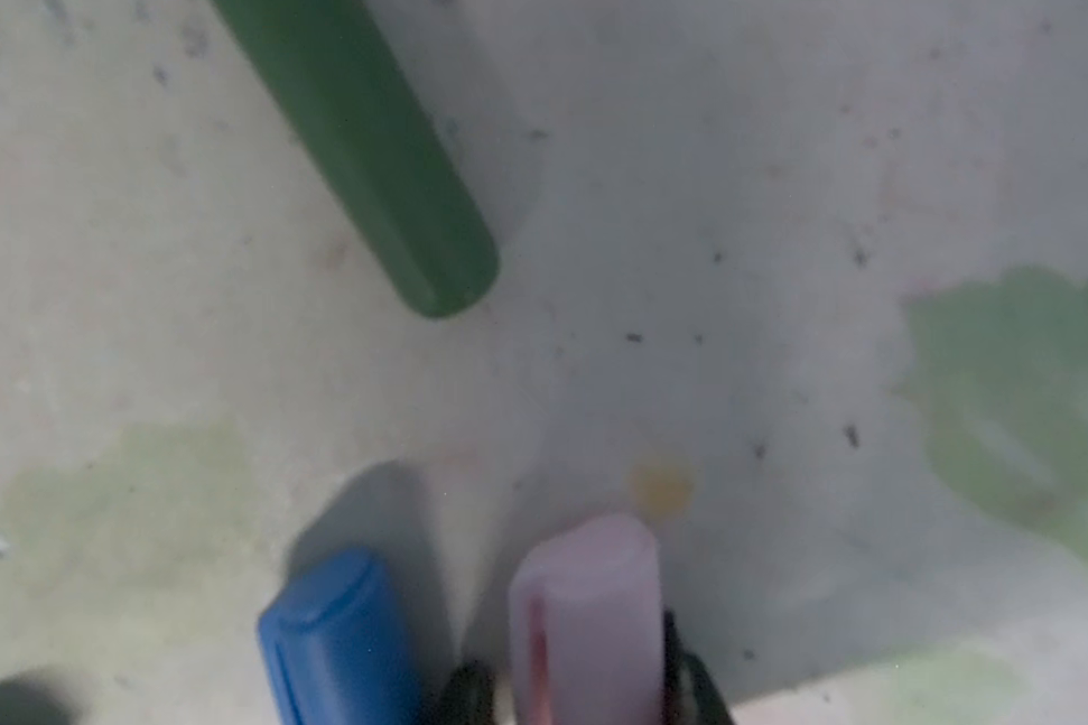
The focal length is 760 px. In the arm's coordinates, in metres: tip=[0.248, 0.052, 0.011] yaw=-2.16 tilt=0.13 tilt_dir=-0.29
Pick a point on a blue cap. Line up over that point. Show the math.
Blue cap: at (343, 677)
Where the gripper would land: (559, 697)
Offset right in the picture ~ -0.024 m
Offset up in the picture ~ 0.012 m
Picture right, in the arm's axes = (cos(yaw), sin(yaw)) = (cos(-2.16), sin(-2.16)) = (-0.556, -0.831)
Picture up, in the arm's axes = (-sin(yaw), cos(yaw)) = (0.831, -0.556)
Move = offset right * picture right + offset up * picture up = -0.024 * (-0.556, -0.831) + 0.012 * (0.831, -0.556) = (0.023, 0.013) m
Goal = tip + move = (0.248, 0.052) + (0.023, 0.013) = (0.271, 0.065) m
Length of the move = sqrt(0.023**2 + 0.013**2) = 0.026 m
Lined up before moving (within 0.02 m)? 0.026 >= 0.02, so no
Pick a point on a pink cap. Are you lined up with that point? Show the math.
Pink cap: at (589, 575)
Where the gripper would land: (559, 697)
Offset right in the picture ~ 0.003 m
Offset up in the picture ~ 0.021 m
Picture right, in the arm's axes = (cos(yaw), sin(yaw)) = (cos(-2.16), sin(-2.16)) = (-0.556, -0.831)
Picture up, in the arm's axes = (-sin(yaw), cos(yaw)) = (0.831, -0.556)
Move = offset right * picture right + offset up * picture up = 0.003 * (-0.556, -0.831) + 0.021 * (0.831, -0.556) = (0.016, -0.014) m
Goal = tip + move = (0.248, 0.052) + (0.016, -0.014) = (0.264, 0.038) m
Length of the move = sqrt(0.016**2 + (-0.014)**2) = 0.021 m
Lined up (within 0.02 m)? 0.021 >= 0.02, so no
